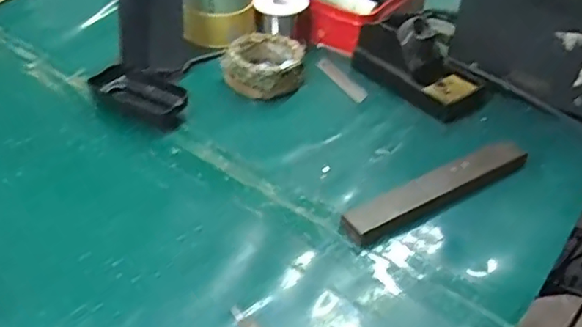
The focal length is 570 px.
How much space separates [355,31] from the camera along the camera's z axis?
0.702 metres

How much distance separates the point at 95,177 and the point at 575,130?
1.635 ft

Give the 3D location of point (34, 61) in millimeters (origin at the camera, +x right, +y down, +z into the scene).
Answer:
(-303, -121, 675)

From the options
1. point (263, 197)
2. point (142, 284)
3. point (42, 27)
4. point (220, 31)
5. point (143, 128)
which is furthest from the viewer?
point (42, 27)

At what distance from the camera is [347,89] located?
0.678 m

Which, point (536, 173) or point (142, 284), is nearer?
point (142, 284)

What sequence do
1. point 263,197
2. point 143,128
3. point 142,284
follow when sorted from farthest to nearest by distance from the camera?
point 143,128
point 263,197
point 142,284

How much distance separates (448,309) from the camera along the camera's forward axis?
43.3 centimetres

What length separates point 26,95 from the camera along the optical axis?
62.5 cm

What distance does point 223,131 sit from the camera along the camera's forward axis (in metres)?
0.595

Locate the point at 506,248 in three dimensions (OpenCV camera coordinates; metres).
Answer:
(0.188, 0.074, 0.497)

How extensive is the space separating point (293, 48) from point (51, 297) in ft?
1.225

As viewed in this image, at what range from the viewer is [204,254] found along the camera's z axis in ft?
1.510

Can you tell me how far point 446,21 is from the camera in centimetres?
69.2

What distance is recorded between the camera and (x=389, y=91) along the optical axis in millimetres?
654

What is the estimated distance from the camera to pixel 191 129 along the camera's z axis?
595 millimetres

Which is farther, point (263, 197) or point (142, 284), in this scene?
point (263, 197)

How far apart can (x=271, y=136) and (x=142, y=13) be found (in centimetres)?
21.0

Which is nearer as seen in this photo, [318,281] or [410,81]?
[318,281]

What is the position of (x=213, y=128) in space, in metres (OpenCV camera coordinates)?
(-0.081, -0.036, 0.597)

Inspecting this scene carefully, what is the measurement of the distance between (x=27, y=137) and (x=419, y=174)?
388mm

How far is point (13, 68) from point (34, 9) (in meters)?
0.169

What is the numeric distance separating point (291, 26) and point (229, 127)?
0.171 m
